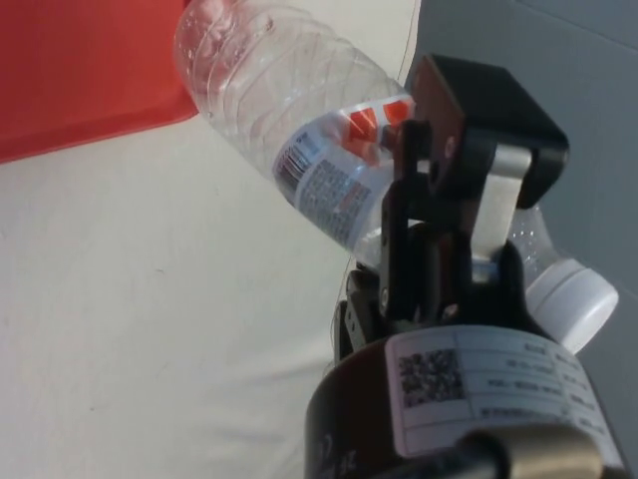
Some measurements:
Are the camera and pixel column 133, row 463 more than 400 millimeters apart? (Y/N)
Y
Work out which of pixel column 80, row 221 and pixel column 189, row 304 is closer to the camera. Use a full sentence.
Looking at pixel column 80, row 221 and pixel column 189, row 304, what sits nearer the lens is pixel column 80, row 221.
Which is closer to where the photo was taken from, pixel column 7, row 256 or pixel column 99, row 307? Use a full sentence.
Depth-wise, of pixel column 7, row 256 and pixel column 99, row 307, the nearer is pixel column 7, row 256.
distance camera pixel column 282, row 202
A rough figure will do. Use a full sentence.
The camera is separated from pixel column 282, row 202 by 605 millimeters.
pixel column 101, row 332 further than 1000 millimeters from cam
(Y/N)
N
